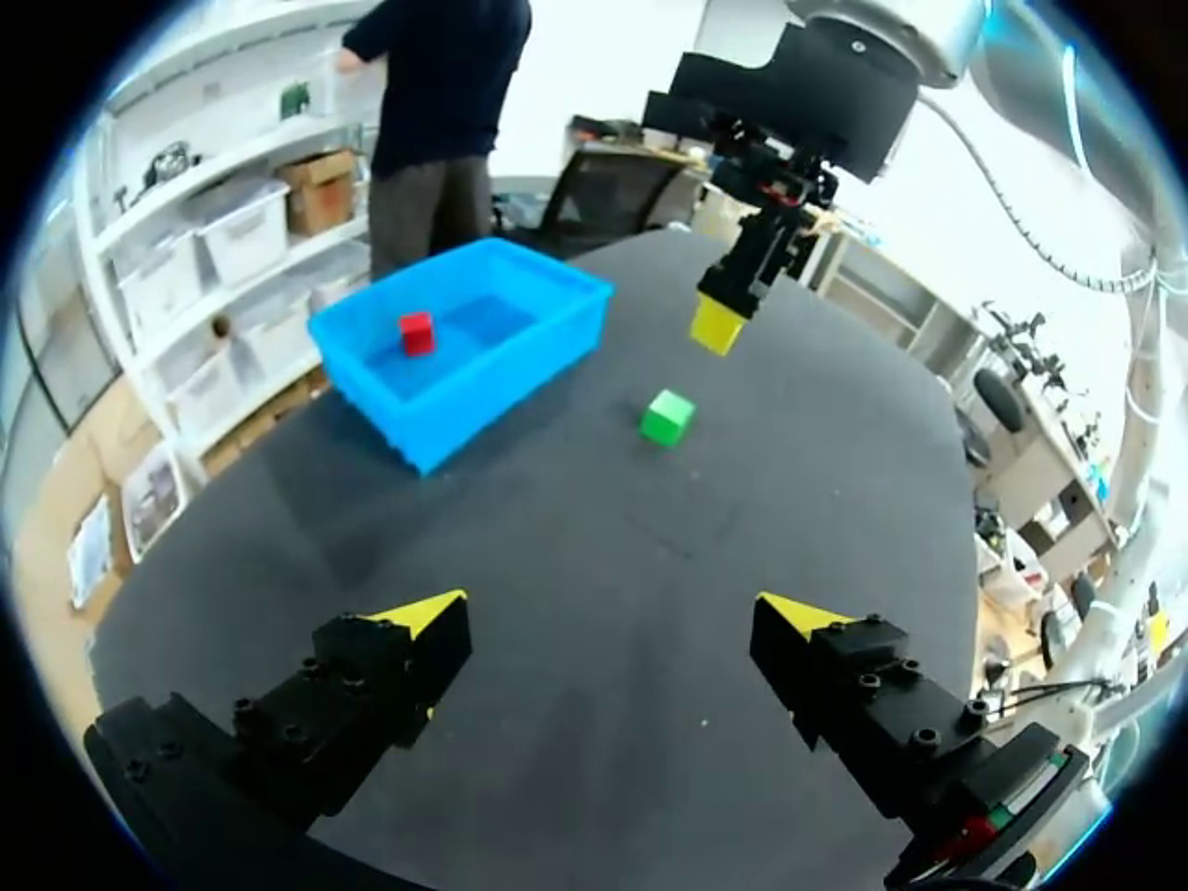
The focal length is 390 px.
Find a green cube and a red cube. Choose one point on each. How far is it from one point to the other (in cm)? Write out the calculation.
Green cube: at (671, 413), depth ≈ 30.7 cm
Red cube: at (418, 323), depth ≈ 31.4 cm
Difference across the image ≈ 24.0 cm
Depth difference = 31.4 − 30.7 = 0.7 cm
Straight-line distance = √(difference across the image² + depth difference²) = √(24.0² + 0.7²) = 24.0 cm
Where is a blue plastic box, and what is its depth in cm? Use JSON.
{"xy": [516, 314], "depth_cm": 39.7}
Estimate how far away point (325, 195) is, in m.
0.76
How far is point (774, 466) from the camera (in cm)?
33.3
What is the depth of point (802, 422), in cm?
38.5
